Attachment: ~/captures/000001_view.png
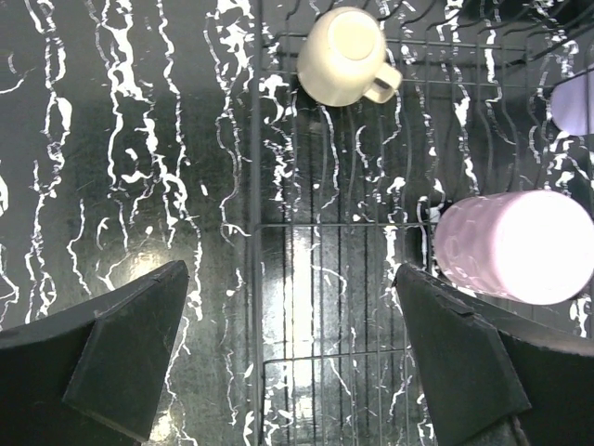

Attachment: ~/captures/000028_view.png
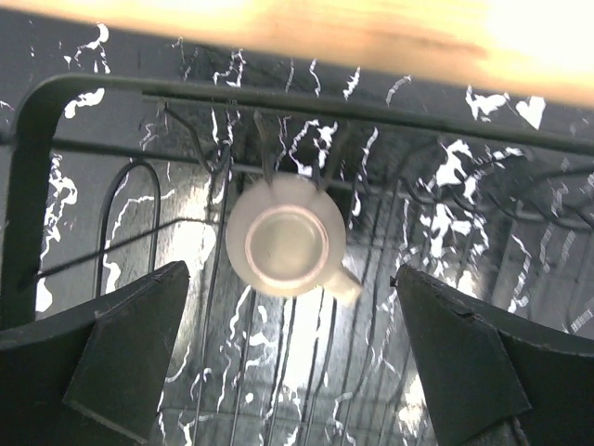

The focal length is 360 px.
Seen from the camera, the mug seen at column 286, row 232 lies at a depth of 171 millimeters.
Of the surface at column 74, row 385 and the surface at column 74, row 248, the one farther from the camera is the surface at column 74, row 248.
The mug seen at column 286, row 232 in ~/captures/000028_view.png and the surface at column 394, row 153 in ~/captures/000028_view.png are 113 millimeters apart.
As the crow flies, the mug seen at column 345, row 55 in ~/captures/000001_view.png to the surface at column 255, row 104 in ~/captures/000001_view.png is 101 millimeters.
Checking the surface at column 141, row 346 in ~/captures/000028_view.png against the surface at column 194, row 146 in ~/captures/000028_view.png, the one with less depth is the surface at column 141, row 346 in ~/captures/000028_view.png.
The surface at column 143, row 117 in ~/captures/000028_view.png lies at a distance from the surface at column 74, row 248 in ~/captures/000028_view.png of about 104 millimeters.
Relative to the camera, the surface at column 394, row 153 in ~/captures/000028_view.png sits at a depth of 242 millimeters.
